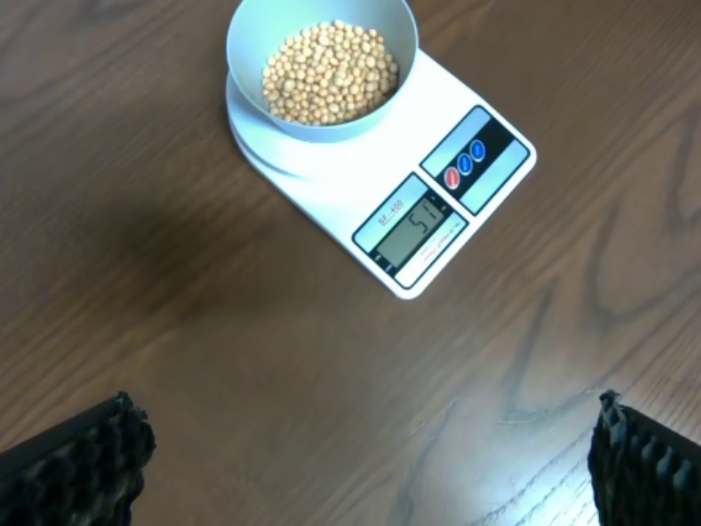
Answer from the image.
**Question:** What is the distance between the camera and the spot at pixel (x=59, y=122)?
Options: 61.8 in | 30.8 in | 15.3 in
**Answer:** 15.3 in

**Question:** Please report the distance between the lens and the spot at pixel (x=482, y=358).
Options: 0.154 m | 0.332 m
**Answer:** 0.332 m

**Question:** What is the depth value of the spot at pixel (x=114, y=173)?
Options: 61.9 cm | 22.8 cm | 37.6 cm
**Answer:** 37.6 cm

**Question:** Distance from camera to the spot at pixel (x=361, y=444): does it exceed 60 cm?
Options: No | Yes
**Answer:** No

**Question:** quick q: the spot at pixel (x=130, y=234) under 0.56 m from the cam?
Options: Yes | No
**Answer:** Yes

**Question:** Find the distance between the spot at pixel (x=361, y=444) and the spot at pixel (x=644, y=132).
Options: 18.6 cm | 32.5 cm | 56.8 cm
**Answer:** 32.5 cm

